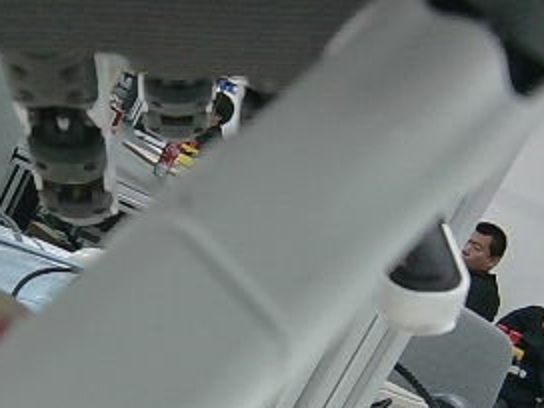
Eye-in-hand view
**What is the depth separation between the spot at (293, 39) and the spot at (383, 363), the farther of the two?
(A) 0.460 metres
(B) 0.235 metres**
A

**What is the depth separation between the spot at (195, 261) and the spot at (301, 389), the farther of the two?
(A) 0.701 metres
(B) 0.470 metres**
B

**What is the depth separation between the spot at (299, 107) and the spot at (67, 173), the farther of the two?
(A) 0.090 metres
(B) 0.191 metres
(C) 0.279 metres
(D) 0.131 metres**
A

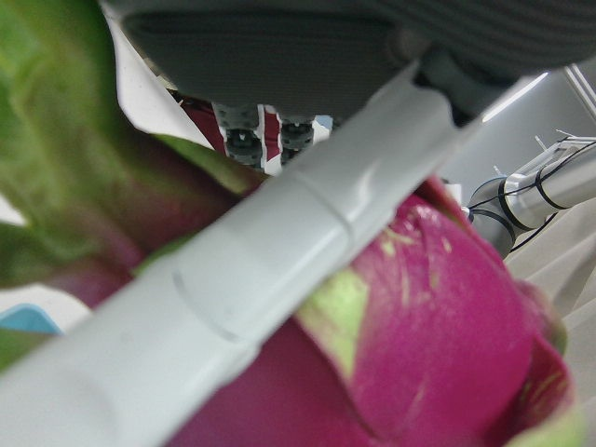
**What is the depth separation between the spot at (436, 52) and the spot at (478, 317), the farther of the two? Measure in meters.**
0.024 metres.

